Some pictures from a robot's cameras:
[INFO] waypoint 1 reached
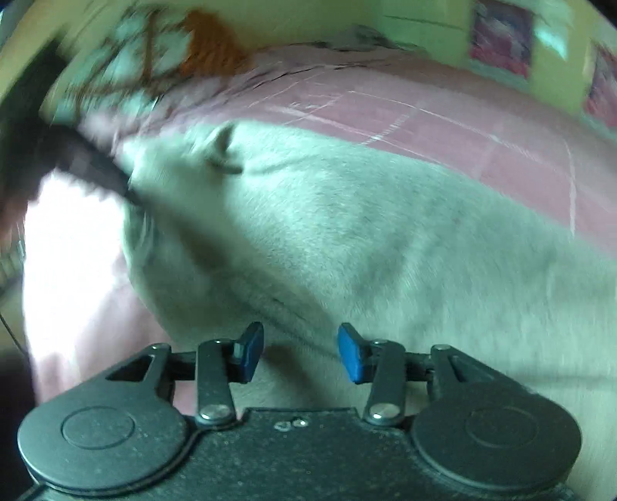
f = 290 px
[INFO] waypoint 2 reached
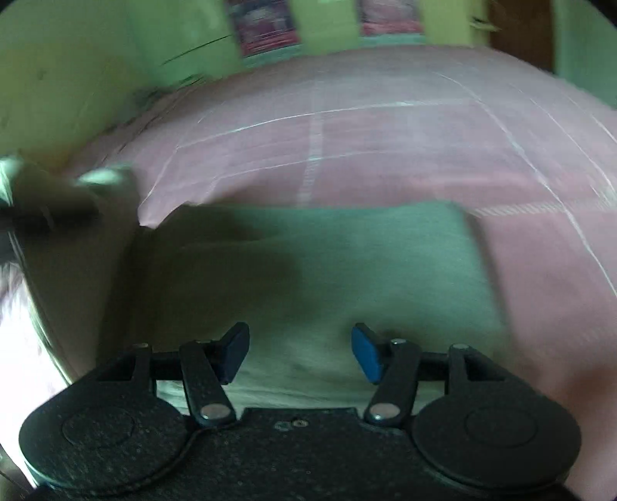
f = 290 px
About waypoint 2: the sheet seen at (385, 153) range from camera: 33.6 cm.
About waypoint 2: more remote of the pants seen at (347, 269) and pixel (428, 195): Pixel (428, 195).
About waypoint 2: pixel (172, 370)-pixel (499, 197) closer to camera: Pixel (172, 370).
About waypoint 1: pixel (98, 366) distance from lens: 16.8 cm.
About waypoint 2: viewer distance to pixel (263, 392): 17.0 cm.
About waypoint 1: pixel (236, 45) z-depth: 61.8 cm.
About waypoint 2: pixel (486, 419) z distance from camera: 4.7 cm.
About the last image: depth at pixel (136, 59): 122.2 cm.
